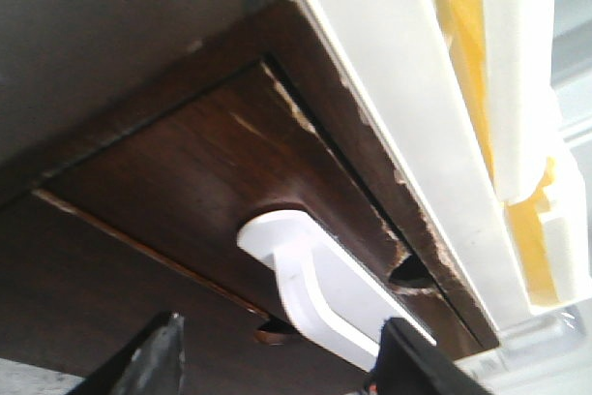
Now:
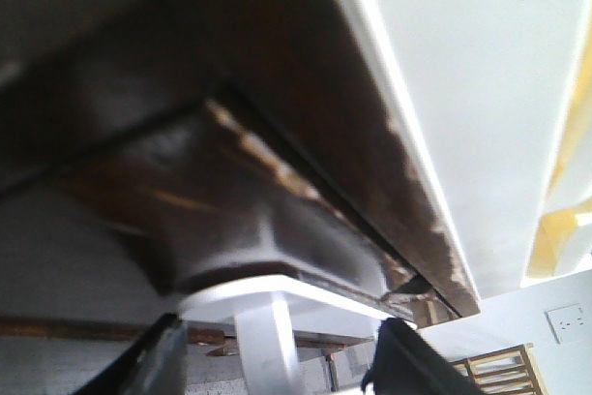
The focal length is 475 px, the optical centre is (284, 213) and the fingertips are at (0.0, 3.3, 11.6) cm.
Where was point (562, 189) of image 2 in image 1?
[502, 177]
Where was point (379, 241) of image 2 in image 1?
[364, 188]
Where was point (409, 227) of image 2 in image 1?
[377, 172]
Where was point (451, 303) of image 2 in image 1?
[458, 310]
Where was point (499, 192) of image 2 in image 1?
[449, 168]
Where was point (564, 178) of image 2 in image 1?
[497, 164]
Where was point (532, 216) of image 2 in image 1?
[488, 200]
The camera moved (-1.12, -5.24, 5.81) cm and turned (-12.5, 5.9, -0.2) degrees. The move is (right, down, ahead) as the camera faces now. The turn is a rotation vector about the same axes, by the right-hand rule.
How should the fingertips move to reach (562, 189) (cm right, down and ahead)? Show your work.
Same point in image 1: (502, 177)
Lens distortion: small
Corrected for the turn = (502, 177) rotated by (12.5, -5.9, 0.2) degrees = (453, 74)
Parallax in y = 74 - 189 = -115 px
Pixels from centre = 74 - 213 = -139 px
Depth = (focal length · move down - pixels from centre · move ahead) / parallax = (475 · (-5.24) - (-139) · 5.81) / (-115) = (-2489 - (-807.59)) / (-115) = -1681.41 / (-115) = 14.6 cm
Right of the camera = (x - centre x) · depth / focal length = (562 - 284) · 14.6 / 475 = 8.5 cm
Down from the camera = (y - centre y) · depth / focal length = (189 - 213) · 14.6 / 475 = -0.7 cm
Offset = (right, down, depth) - fingertips = (8.5, -0.7, 14.6) - (0.0, 3.3, 11.6) = (8.5, -4.0, 3.0) cm
Between the fingers? no
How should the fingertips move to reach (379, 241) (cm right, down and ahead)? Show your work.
Same point in image 1: (364, 188)
Lens distortion: small
Corrected for the turn = (364, 188) rotated by (12.5, -5.9, 0.2) degrees = (316, 82)
Parallax in y = 82 - 241 = -159 px
Pixels from centre = 82 - 213 = -131 px
Depth = (focal length · move down - pixels from centre · move ahead) / parallax = (475 · (-5.24) - (-131) · 5.81) / (-159) = (-2489 - (-761.11)) / (-159) = -1727.89 / (-159) = 10.9 cm
Right of the camera = (x - centre x) · depth / focal length = (379 - 284) · 10.9 / 475 = 2.2 cm
Down from the camera = (y - centre y) · depth / focal length = (241 - 213) · 10.9 / 475 = 0.6 cm
Offset = (right, down, depth) - fingertips = (2.2, 0.6, 10.9) - (0.0, 3.3, 11.6) = (2.2, -2.7, -0.7) cm
Between the fingers? no
